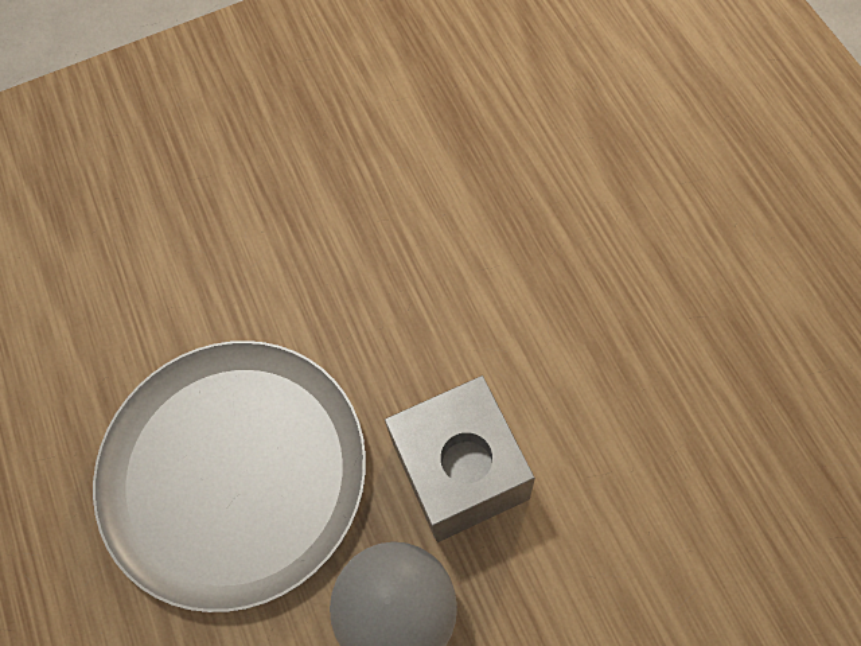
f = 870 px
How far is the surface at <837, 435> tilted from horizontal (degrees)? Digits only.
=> 0
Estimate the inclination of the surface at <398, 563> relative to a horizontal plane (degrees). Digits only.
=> 37
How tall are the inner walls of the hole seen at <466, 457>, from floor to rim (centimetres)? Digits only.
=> 2
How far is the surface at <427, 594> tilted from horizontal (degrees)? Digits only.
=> 37
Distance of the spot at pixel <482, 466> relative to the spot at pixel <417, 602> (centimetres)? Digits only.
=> 9
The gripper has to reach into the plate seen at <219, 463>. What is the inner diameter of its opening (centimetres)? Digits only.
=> 16
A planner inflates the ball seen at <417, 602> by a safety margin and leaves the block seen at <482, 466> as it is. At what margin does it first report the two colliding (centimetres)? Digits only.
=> 1
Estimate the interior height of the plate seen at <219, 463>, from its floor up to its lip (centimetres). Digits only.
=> 1
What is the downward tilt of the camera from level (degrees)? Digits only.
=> 66
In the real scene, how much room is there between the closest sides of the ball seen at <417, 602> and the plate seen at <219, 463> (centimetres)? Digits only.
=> 2
